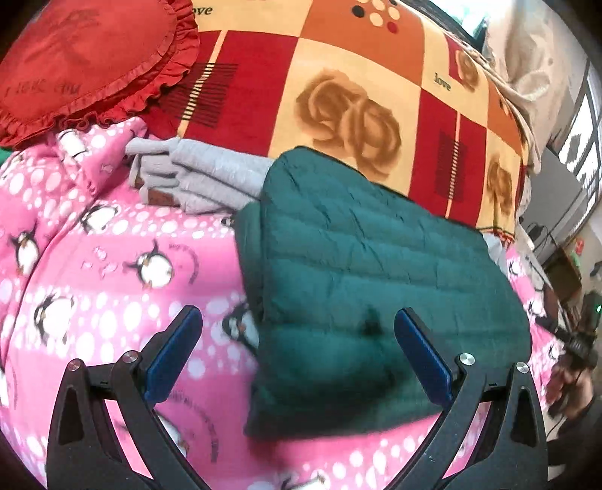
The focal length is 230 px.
Camera-wise, the spot at [159, 107] or the spot at [136, 152], which is closer?
spot at [136, 152]
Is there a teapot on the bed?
No, there is no teapot on the bed.
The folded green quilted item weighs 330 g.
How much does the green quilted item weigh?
The green quilted item weighs 330 g.
Who's closer to the camera, the pink penguin blanket at [105, 286] or the spot at [268, 144]?
pink penguin blanket at [105, 286]
Would you say the folded grey garment at [203, 176] sits under 4 inches away from the camera? (Y/N)
N
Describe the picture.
A gripper is open in front of a folded dark green quilted item on a pink penguin-print blanket, with a folded grey garment, a red ruffled cushion and a rose-patterned pillow behind it.
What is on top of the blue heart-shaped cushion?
The heart-shaped cushion is red, not blue, and it only has dark lettering on it.
